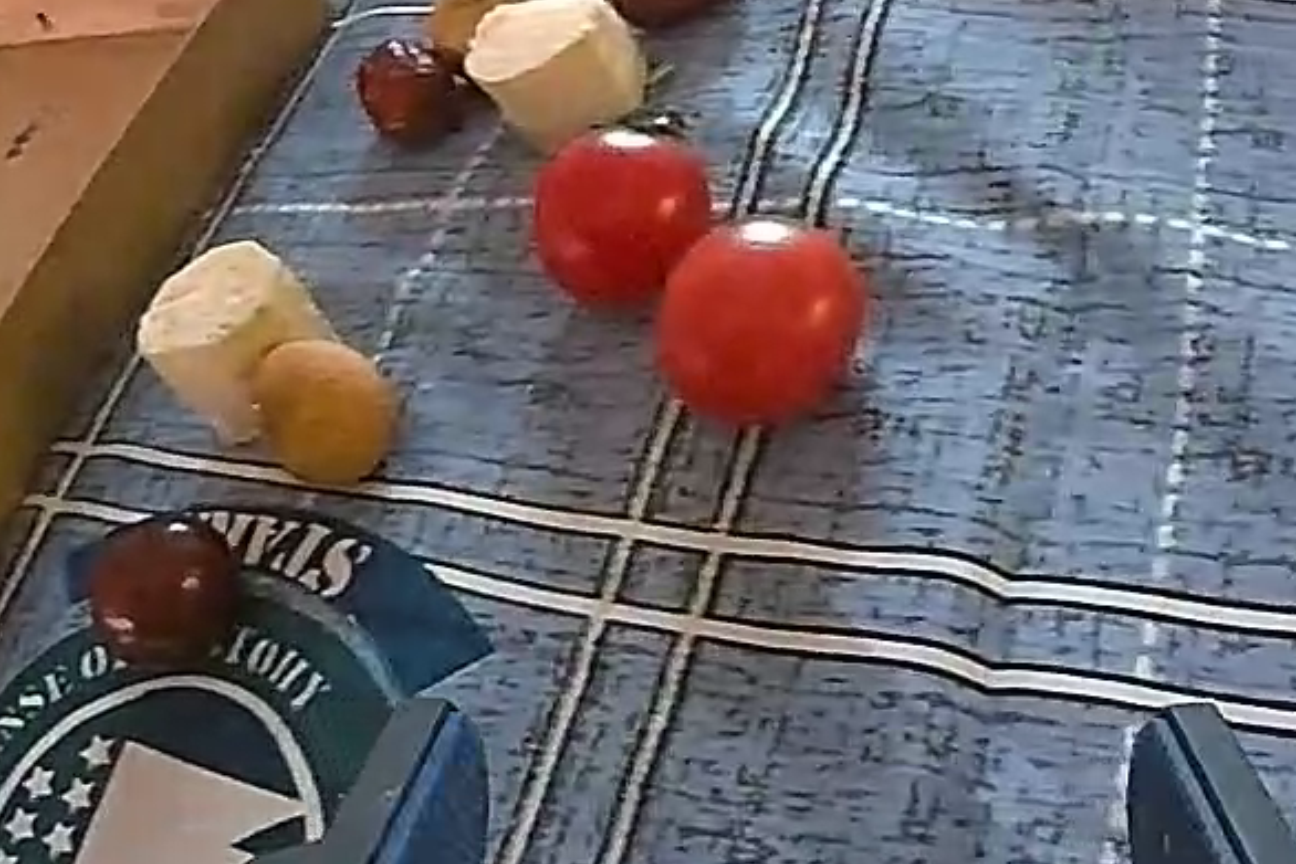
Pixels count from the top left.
[request] What's the red tomato at column 757, row 325's width? No need to be exact. Answer in a sentence.
[reply] To grasp the red tomato at column 757, row 325, the gripper must open about 3 centimetres.
[request] How far does the red tomato at column 757, row 325 lie from the point of view of this shot? No need to be exact. Answer in a sentence.
[reply] The red tomato at column 757, row 325 is at a depth of 21 centimetres.
